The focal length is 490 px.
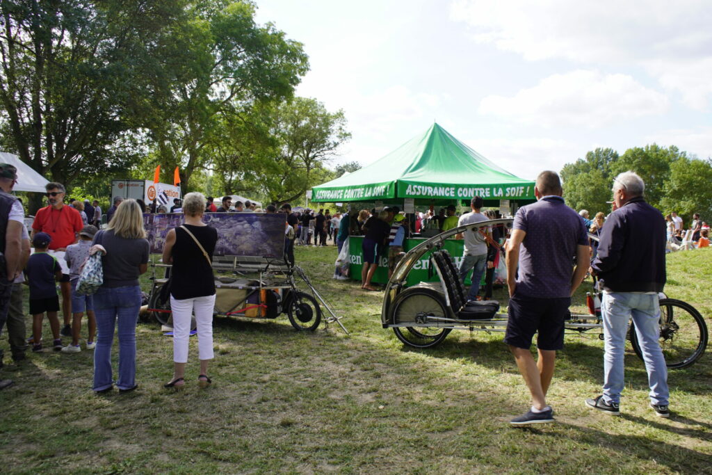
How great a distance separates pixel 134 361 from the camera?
4371 millimetres

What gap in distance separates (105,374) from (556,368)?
173 inches

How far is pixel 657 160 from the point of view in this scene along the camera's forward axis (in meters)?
69.9

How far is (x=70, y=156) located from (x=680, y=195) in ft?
193

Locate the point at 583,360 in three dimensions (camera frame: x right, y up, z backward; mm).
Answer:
(2514, -1363, -5453)

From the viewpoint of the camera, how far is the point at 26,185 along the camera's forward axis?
41.0 feet

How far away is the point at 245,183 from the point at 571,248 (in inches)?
1492

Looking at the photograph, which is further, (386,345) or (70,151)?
(70,151)

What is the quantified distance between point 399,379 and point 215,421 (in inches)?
71.1

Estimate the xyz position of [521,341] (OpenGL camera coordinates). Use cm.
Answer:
(119, -75, -355)

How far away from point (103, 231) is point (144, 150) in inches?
836

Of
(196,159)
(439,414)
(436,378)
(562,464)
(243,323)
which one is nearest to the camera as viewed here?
(562,464)

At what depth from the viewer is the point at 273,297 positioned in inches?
259

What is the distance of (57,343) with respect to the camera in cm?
559

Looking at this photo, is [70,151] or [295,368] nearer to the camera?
[295,368]

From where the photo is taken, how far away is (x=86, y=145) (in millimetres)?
21047

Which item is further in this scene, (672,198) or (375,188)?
(672,198)

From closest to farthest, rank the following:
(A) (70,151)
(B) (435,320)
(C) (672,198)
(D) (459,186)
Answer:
(B) (435,320), (D) (459,186), (A) (70,151), (C) (672,198)

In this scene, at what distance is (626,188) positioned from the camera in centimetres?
397

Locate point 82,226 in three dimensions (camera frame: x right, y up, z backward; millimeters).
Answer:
(-3696, 150, -6652)

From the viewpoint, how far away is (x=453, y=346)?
6.00 m

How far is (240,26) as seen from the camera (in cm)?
2928

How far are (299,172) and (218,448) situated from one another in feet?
154
